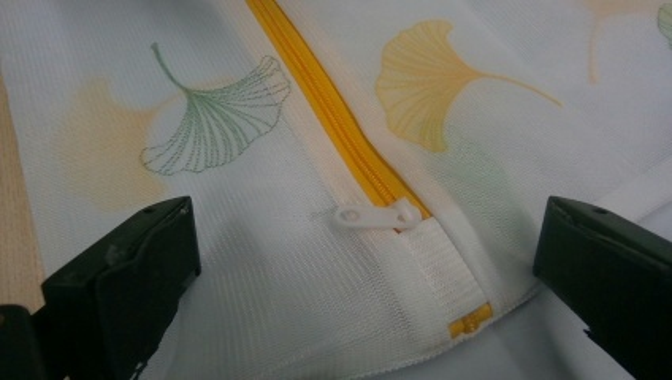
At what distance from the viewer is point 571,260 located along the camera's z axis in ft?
0.236

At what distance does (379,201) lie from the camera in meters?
0.097

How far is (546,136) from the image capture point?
0.112 metres

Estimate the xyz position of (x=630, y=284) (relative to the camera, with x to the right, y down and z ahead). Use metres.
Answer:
(0.052, 0.017, 0.061)

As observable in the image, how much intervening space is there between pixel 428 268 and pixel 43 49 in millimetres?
157

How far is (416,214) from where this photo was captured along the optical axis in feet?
0.315

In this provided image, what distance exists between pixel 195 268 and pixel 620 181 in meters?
0.126

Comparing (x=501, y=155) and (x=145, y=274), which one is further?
(x=501, y=155)

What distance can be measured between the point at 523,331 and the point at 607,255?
0.029m

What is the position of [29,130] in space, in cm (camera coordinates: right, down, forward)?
(-10.3, -2.0, 11.5)

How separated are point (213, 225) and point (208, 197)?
0.052ft

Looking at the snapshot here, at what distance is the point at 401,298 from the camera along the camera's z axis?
0.080 meters

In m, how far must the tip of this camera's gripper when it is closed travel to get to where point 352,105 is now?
0.038

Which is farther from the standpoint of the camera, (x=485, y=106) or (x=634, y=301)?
(x=485, y=106)

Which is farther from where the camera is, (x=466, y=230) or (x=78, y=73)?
(x=78, y=73)

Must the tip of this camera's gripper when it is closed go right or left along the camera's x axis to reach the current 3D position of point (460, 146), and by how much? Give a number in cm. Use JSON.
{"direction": "right", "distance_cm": 3.1}

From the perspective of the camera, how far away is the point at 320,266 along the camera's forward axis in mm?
86

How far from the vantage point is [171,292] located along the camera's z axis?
0.241ft

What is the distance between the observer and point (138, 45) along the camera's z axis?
0.130 metres

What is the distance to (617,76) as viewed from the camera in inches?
4.78

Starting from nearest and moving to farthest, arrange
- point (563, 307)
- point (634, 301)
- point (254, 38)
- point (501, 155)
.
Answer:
point (634, 301)
point (563, 307)
point (501, 155)
point (254, 38)

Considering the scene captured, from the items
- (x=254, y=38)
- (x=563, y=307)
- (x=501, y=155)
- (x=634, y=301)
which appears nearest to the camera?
(x=634, y=301)

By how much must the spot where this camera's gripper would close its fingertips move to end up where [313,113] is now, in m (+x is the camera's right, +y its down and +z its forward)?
(-0.016, -0.034, 0.004)

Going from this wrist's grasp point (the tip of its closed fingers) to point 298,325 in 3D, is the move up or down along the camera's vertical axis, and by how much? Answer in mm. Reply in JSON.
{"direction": "down", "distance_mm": 23}

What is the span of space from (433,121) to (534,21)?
2.54 inches

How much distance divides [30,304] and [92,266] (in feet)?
0.160

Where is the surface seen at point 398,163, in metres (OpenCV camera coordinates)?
(0.020, -0.008, 0.107)
